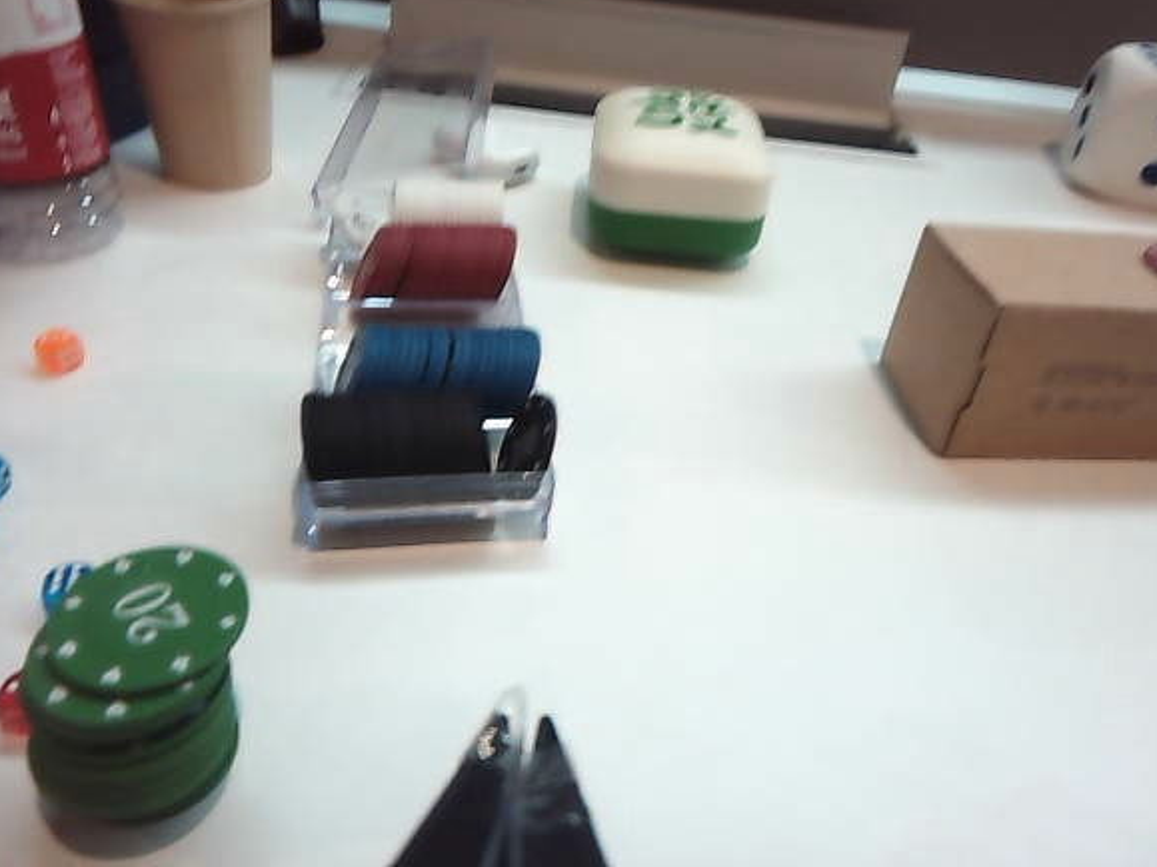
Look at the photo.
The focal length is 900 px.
Camera-to-paper cup @ <192, 70> range, in mm?
417
The white-and-green case @ <680, 174> — how wide is it in reality, in mm?
83
